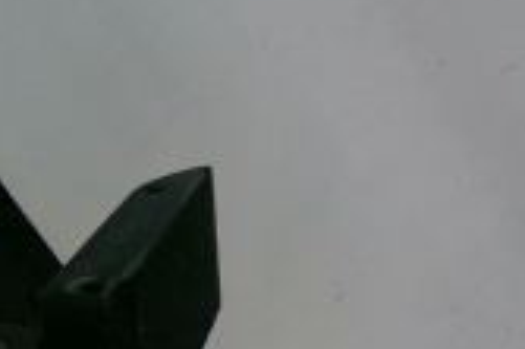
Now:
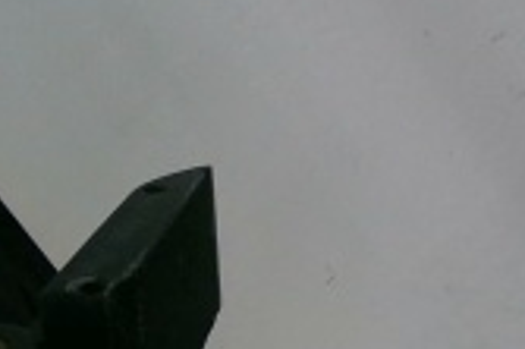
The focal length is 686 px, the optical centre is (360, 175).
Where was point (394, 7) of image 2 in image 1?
[410, 36]
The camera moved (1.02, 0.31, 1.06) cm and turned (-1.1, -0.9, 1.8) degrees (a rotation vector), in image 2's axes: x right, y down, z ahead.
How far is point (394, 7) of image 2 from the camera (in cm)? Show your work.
Same point in image 1: (410, 36)
Lens distortion: small
Without the rotation = (410, 36) rotated by (1.1, 0.9, -1.8) degrees = (416, 20)
Shift in x = 416 - 394 = 22 px
Pixels from centre = 416 - 360 = 56 px
Depth = (focal length * move right - pixels from centre * move ahead) / shift = (686 * 1.02 - 56 * 1.06) / 22 = (699.72 - 59.36) / 22 = 640.36 / 22 = 29.1 cm
